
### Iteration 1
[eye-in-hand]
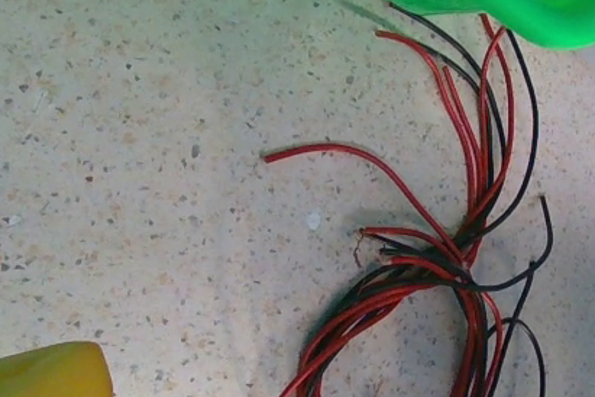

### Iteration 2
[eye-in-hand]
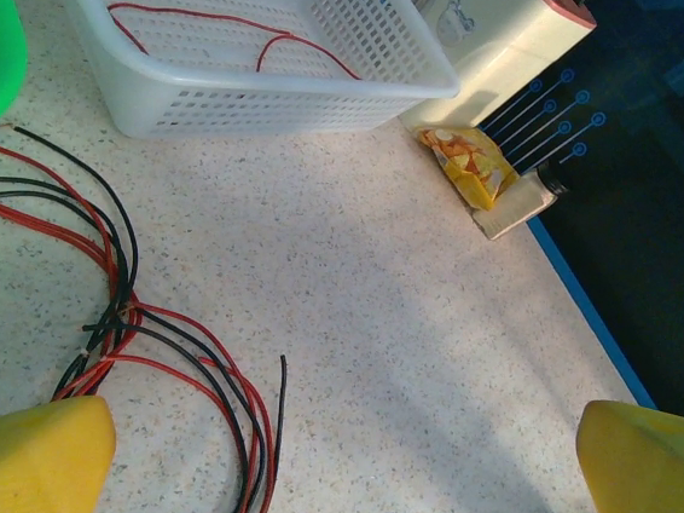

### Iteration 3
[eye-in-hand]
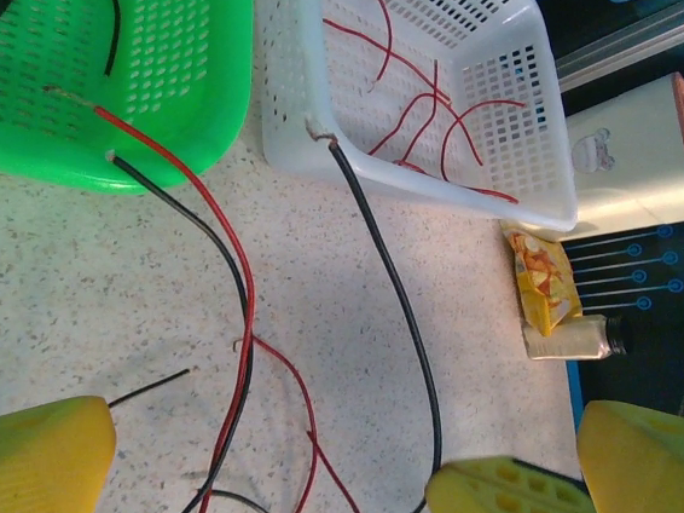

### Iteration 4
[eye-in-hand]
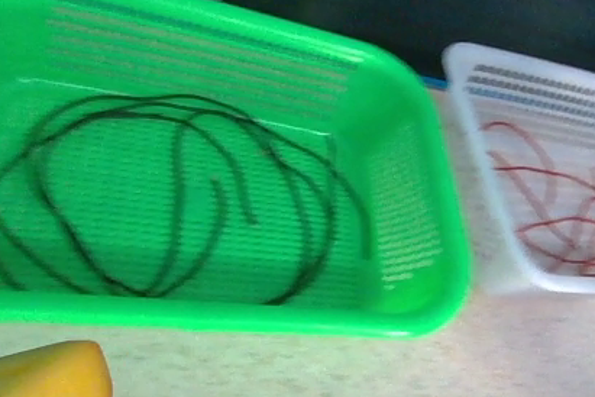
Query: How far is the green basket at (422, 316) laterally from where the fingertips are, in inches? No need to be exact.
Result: 1 inch right
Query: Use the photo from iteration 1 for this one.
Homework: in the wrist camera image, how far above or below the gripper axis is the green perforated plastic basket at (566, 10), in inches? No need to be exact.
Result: 1 inch up
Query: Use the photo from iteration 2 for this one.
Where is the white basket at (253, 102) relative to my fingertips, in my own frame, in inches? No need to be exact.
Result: 3 inches left, then 1 inch up, then 11 inches forward
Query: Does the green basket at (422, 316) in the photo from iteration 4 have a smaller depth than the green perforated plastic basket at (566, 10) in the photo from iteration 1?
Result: no
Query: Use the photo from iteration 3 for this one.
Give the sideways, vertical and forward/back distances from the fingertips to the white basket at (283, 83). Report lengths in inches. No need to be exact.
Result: 2 inches left, then 1 inch up, then 10 inches forward
